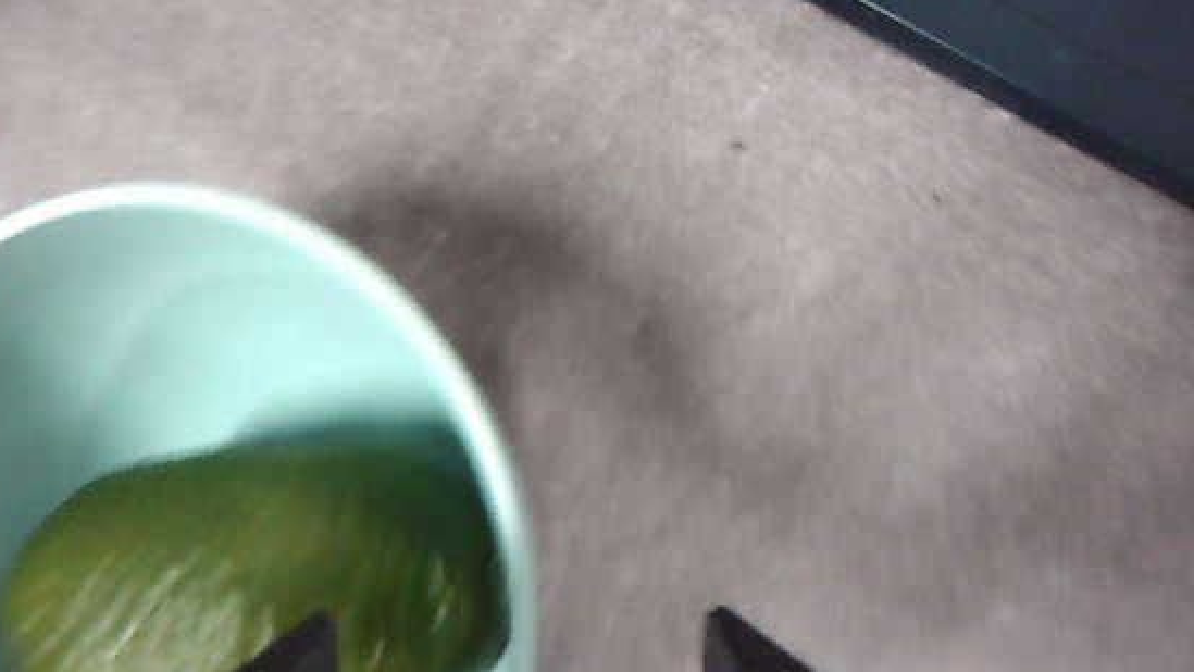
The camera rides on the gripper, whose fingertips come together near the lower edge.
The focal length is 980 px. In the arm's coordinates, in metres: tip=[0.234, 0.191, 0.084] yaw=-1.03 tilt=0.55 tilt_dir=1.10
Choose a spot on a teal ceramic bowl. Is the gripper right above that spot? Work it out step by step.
Teal ceramic bowl: pixel (118, 325)
Spot straight below the gripper: (531, 639)
Offset right in the picture ≈ -0.079 m
Offset up in the picture ≈ 0.047 m
Picture right, in the arm's axes = (cos(yaw), sin(yaw)) = (cos(-1.03), sin(-1.03)) = (0.515, -0.857)
Picture up, in the arm's axes = (-sin(yaw), cos(yaw)) = (0.857, 0.515)
Move = offset right · picture right + offset up · picture up = -0.079 · (0.515, -0.857) + 0.047 · (0.857, 0.515) = (0.000, 0.092) m
Goal = tip + move = (0.234, 0.191) + (0.000, 0.092) = (0.234, 0.283) m
Distance to move = √(0.000² + 0.092²) = 0.092 m
Lined up (within 0.02 m)? 0.092 ≥ 0.02, so no
